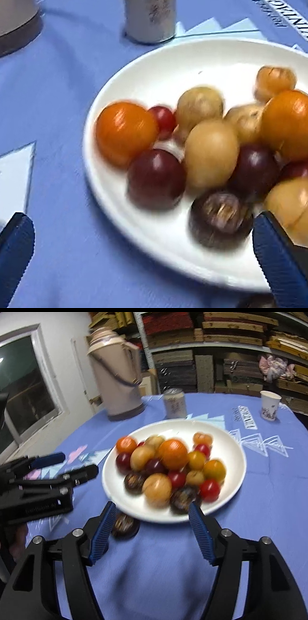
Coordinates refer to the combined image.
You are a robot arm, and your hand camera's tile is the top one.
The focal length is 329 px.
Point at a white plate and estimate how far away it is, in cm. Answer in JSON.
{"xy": [143, 80], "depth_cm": 30.4}
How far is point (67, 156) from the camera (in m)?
0.273
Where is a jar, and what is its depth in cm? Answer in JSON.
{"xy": [149, 3], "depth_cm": 36.2}
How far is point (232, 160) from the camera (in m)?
0.201
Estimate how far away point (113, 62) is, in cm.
37.3
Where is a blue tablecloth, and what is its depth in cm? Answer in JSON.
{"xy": [47, 107], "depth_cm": 32.1}
